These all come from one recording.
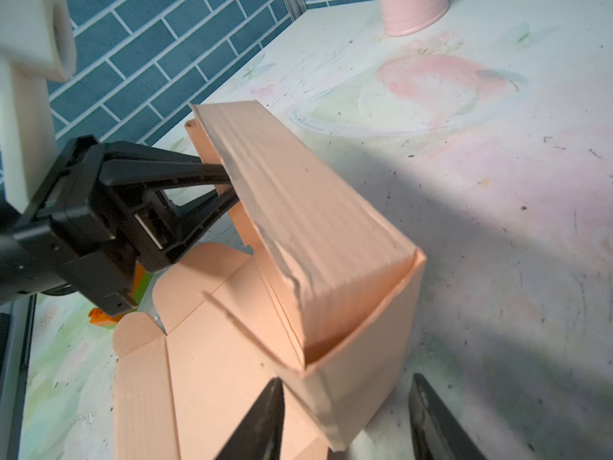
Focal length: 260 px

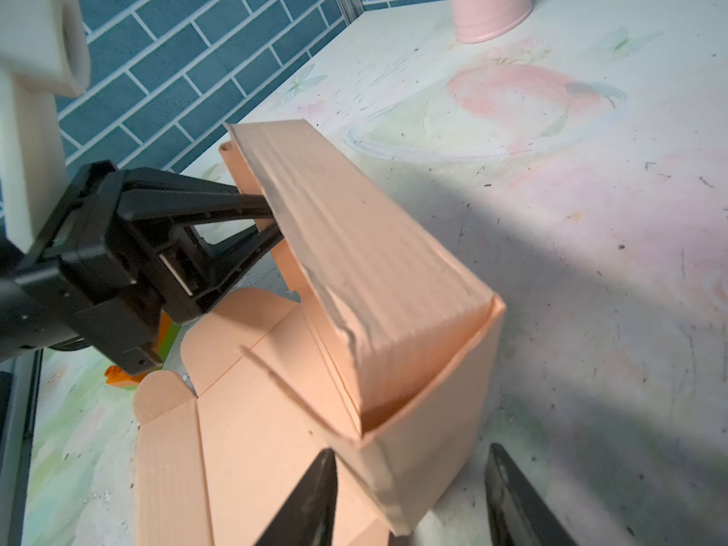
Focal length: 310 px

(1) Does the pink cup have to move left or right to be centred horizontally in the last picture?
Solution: left
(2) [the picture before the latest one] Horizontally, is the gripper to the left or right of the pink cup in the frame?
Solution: left
